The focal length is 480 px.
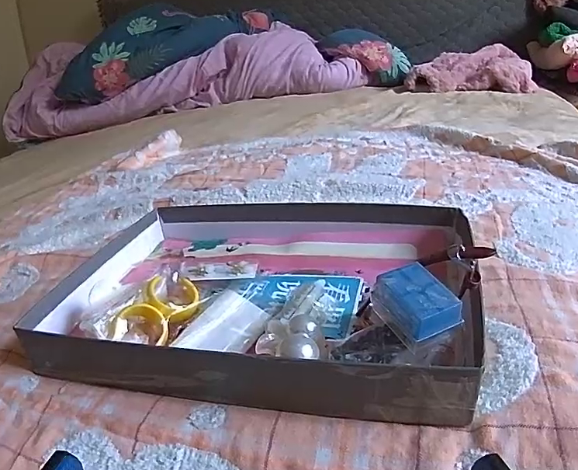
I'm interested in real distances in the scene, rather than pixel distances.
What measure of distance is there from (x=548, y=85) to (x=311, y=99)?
0.933m

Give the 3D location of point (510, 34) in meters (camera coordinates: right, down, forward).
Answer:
(0.937, -0.901, 1.771)

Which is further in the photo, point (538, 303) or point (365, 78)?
point (365, 78)

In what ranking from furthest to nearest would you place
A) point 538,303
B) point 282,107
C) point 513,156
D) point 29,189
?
point 282,107 → point 29,189 → point 513,156 → point 538,303

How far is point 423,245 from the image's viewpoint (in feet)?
1.363

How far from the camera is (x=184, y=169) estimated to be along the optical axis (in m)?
0.743

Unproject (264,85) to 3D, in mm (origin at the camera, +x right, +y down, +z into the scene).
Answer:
(-79, -505, 1545)

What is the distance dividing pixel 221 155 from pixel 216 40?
3.189 ft

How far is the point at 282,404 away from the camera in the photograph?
0.248 metres

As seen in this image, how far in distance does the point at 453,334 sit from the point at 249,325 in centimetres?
13.4

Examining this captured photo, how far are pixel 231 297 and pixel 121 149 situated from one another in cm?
89.7

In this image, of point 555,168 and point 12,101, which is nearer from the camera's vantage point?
point 555,168

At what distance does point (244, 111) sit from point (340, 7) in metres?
0.976

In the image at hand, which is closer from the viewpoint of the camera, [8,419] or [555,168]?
[8,419]

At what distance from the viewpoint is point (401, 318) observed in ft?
0.776

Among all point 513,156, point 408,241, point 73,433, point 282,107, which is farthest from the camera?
point 282,107

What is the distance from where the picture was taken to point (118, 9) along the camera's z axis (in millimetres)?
2242

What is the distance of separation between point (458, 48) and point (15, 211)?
179.6 centimetres

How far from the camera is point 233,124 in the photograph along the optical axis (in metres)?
1.155

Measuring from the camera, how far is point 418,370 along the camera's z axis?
21.7 cm

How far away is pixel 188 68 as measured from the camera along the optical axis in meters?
1.556

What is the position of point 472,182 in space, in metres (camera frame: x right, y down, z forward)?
(0.234, -0.075, 0.584)

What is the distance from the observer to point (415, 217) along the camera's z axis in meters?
0.419
